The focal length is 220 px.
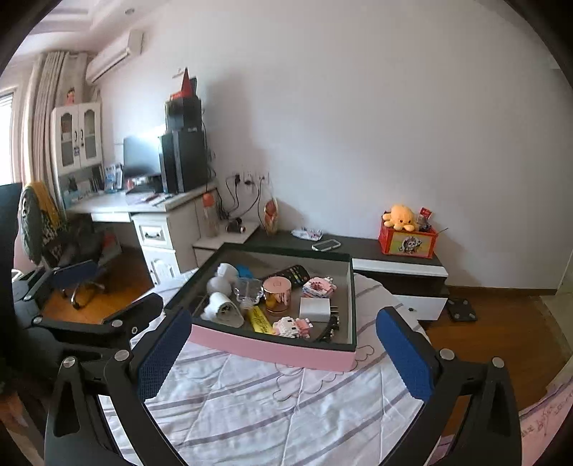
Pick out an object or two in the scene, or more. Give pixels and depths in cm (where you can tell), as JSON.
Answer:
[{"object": "office chair", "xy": [60, 247]}, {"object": "orange plush", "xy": [400, 216], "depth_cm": 105.8}, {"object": "white desk", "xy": [159, 208], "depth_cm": 96.4}, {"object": "dark low cabinet", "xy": [376, 251], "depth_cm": 118.6}, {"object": "rose-gold jar", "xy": [276, 292], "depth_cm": 33.3}, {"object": "black remote", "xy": [292, 274]}]

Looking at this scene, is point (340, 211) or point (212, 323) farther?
point (340, 211)

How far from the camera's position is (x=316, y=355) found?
9.75 inches

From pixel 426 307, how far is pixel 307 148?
1156 millimetres

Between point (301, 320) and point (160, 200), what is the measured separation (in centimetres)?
106.5

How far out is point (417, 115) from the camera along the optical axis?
37.30 inches

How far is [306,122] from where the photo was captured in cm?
113.7

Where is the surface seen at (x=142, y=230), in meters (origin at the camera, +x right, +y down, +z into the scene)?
(-0.786, -0.084, 1.064)

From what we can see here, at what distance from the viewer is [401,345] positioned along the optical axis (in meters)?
0.084

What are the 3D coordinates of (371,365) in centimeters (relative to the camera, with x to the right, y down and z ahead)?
(12.3, 16.6, 25.5)

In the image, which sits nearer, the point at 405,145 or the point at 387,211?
the point at 405,145

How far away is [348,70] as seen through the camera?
94.0 cm

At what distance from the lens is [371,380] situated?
23.3 centimetres

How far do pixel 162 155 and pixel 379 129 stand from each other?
1243mm

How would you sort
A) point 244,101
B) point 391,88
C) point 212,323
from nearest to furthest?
point 212,323
point 391,88
point 244,101

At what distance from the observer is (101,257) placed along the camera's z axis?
1718mm

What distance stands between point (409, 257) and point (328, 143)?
0.798m

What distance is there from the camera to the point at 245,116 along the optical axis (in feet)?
3.916
